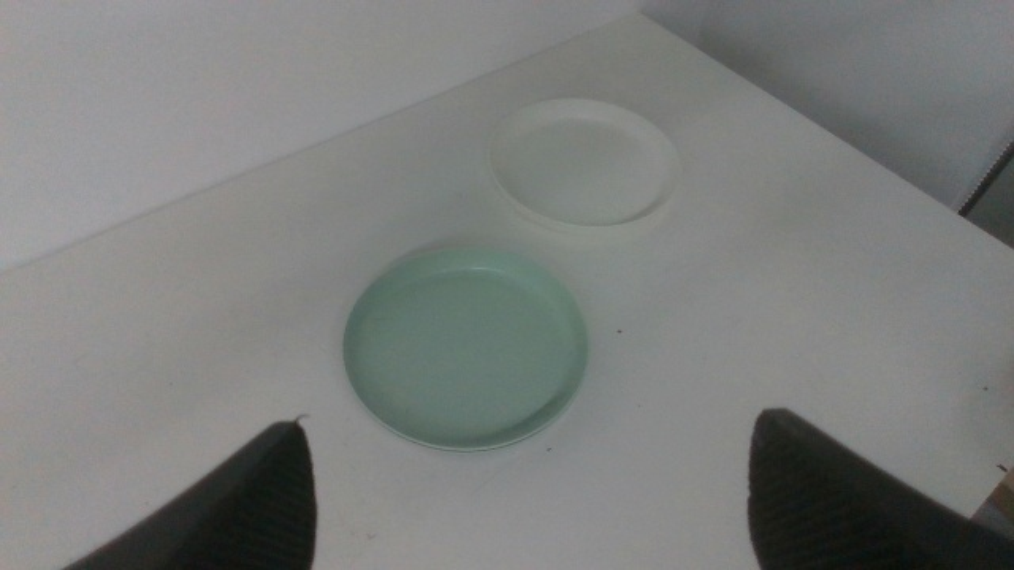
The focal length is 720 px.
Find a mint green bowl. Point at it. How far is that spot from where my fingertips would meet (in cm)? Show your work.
Where the fingertips would meet: at (537, 460), depth ≈ 11.9 cm
Mint green bowl: at (466, 338), depth ≈ 56.2 cm
Ahead = object depth - fingertip depth = 56.2 - 11.9 = 44.3 cm
Right of the fingertips ≈ -4.2 cm
Down from the fingertips ≈ 1.0 cm
Total distance = √(ahead² + right² + down²) = √(44.3² + (-4.2)² + 1.0²) = 44.5 cm
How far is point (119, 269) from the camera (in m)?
0.595
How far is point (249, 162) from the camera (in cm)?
67.1
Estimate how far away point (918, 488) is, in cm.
50.4
